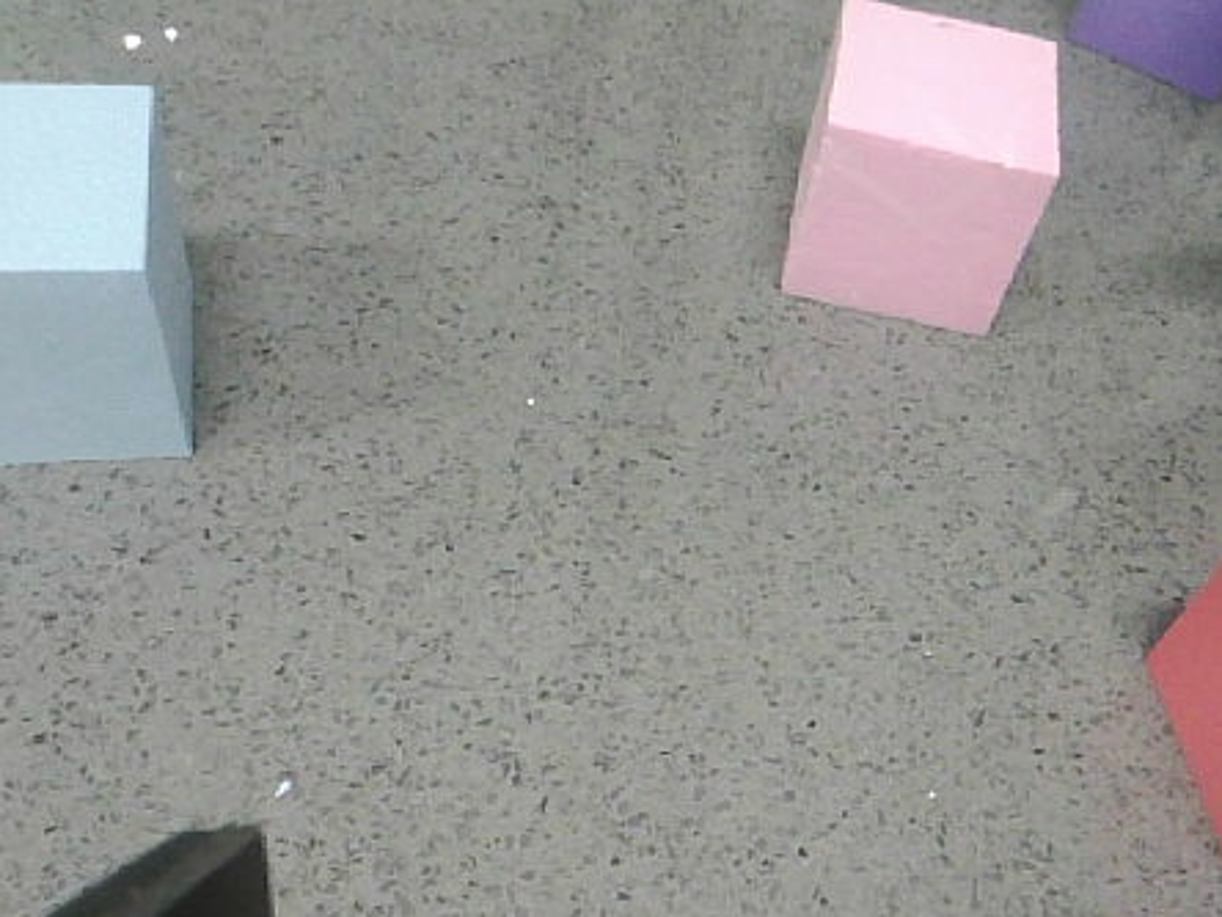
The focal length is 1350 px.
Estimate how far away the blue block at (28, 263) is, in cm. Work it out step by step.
Physical size ≈ 8.2 cm
Opposite edges: (28, 86), (28, 461)
Size in pixels = 461 - 86 = 375 px
Depth = focal length * physical size / size in pixels = 1350 * 8.2 / 375 = 29.5 cm
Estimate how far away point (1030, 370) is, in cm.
39.3
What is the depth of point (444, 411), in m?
0.348
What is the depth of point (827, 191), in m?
0.362
